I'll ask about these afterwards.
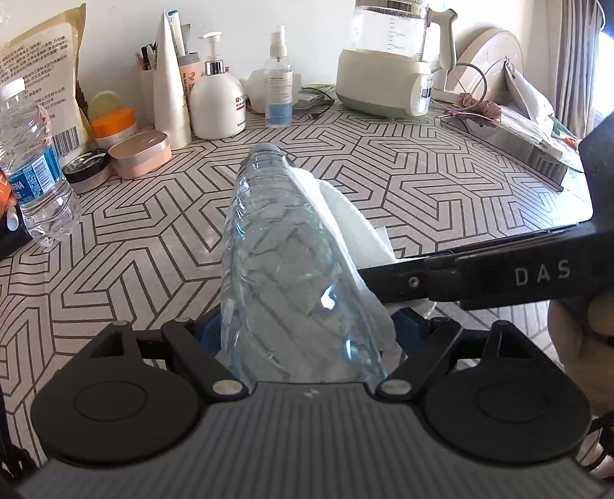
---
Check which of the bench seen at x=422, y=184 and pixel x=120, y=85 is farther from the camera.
Pixel x=120, y=85
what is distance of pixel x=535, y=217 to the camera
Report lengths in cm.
Around 24.2 cm
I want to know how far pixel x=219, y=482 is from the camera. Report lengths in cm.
Around 3.5 cm
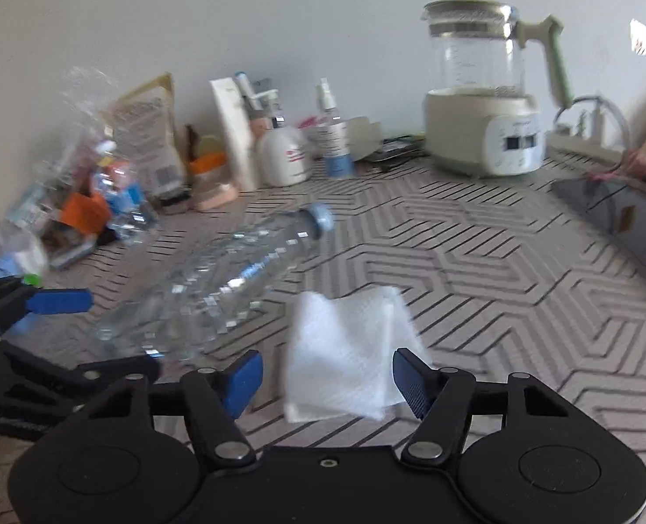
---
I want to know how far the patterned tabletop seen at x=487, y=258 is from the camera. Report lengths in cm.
Around 23.5 cm
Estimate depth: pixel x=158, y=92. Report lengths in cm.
Around 44.0 cm
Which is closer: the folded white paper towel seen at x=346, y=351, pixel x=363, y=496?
Pixel x=363, y=496
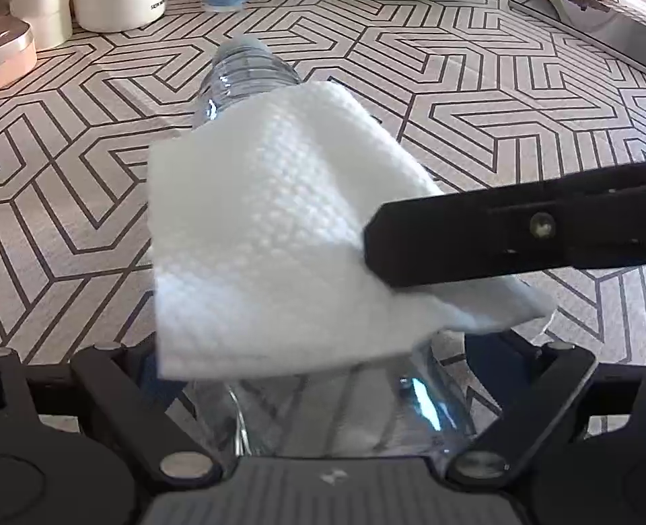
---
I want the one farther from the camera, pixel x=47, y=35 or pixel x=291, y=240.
Pixel x=47, y=35
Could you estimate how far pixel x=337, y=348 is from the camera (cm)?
Around 11.0 cm
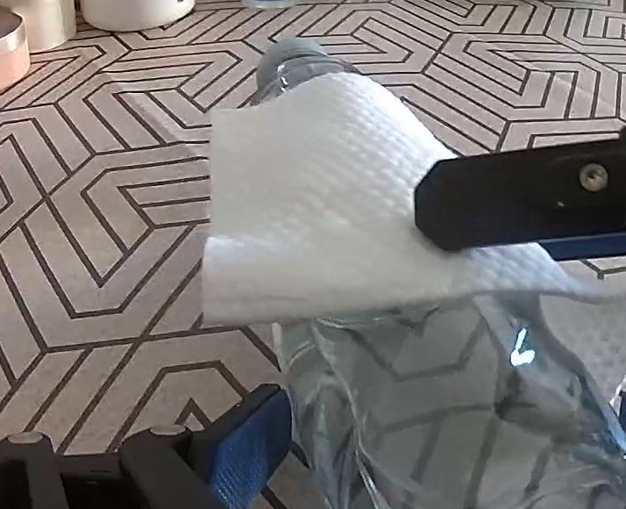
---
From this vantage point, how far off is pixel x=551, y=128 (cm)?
Around 28.2 cm
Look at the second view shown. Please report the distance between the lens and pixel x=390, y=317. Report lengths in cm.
Around 19.6 cm
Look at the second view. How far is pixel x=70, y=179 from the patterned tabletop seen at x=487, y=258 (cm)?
Around 62.3 cm
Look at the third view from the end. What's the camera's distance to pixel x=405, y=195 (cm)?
Around 36.2 cm
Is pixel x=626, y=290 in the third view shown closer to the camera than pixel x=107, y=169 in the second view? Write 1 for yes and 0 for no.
1
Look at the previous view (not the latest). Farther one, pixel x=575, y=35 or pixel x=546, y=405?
Pixel x=575, y=35
